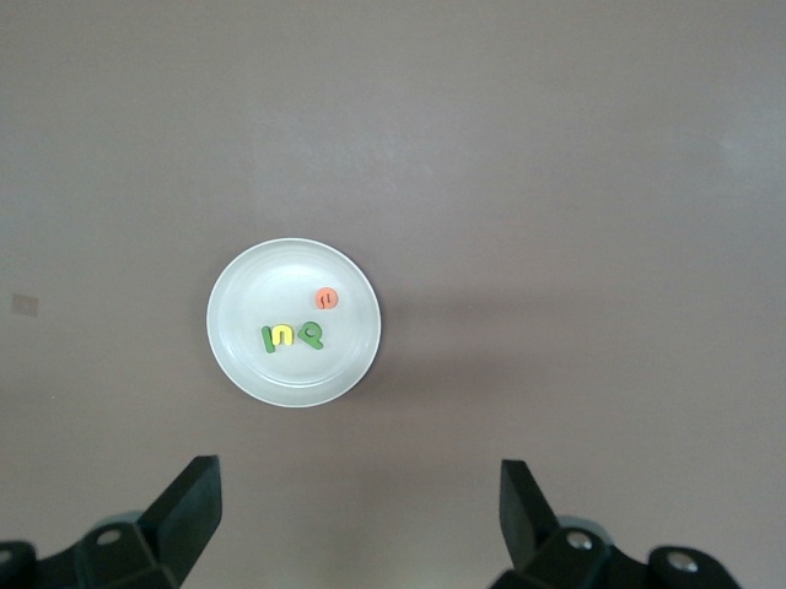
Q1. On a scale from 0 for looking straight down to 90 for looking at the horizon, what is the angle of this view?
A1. 8 deg

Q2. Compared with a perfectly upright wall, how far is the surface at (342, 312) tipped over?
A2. 87 deg

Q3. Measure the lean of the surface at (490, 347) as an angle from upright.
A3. 90 deg

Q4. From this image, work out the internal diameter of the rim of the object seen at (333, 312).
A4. 7 in

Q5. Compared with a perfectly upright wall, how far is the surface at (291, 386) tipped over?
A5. 59 deg

